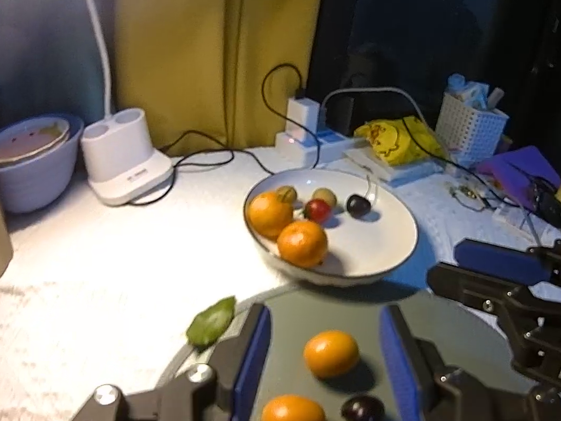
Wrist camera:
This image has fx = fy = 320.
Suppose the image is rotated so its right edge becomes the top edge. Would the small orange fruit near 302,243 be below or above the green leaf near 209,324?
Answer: above
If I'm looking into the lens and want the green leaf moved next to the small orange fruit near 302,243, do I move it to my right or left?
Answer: left
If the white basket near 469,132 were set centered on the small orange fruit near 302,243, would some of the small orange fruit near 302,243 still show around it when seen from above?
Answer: no
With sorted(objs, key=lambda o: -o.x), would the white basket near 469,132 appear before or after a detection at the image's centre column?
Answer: before
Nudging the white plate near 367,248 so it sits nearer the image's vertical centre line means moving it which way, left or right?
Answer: left
